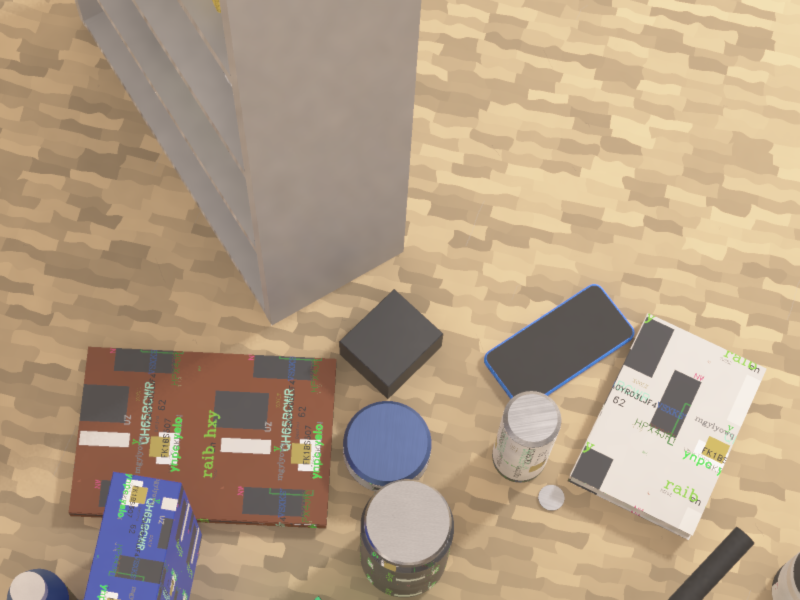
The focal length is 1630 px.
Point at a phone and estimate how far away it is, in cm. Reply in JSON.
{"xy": [560, 344], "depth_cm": 163.2}
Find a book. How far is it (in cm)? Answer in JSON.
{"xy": [209, 432], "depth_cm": 158.6}
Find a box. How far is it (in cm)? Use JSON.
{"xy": [390, 343], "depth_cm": 159.4}
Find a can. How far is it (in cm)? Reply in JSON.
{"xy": [526, 436], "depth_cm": 146.7}
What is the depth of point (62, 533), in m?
1.560
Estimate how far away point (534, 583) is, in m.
1.554
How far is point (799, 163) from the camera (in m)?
1.720
